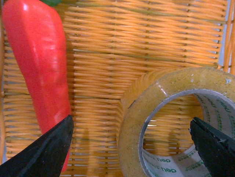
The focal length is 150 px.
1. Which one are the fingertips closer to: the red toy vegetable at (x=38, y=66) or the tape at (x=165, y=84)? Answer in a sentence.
From the fingertips, the nearer of the red toy vegetable at (x=38, y=66) and the tape at (x=165, y=84) is the tape.
